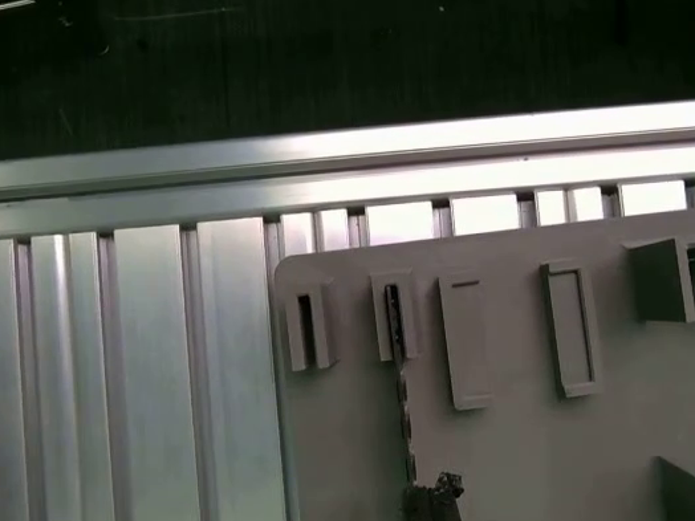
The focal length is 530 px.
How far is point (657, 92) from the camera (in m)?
1.060
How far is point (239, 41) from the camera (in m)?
1.051
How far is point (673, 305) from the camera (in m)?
0.207
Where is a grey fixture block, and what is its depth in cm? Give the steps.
Location: (569, 301)
Edge pixels: (564, 260), (582, 395)
Span in the image = √((582 - 564)² + (395 - 260)²) = 136 px
Real span ≈ 5.8 cm
Distance from the camera = focal length × real span / span in the image = 530 × 5.8 / 136 = 22.6 cm
